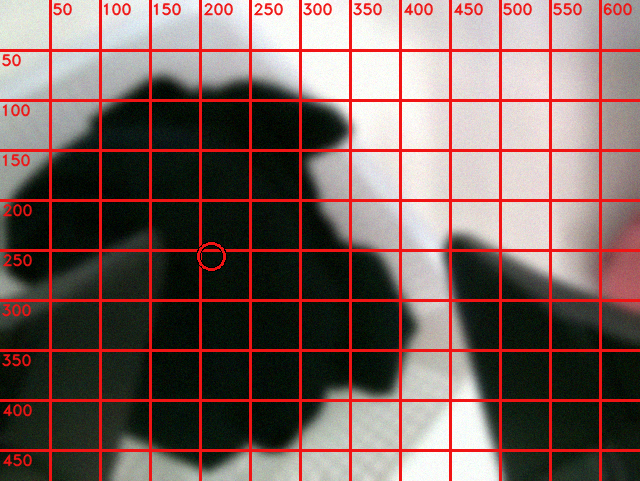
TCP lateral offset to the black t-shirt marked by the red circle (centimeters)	5.3 to the left
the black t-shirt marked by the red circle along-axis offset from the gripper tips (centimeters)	6.0
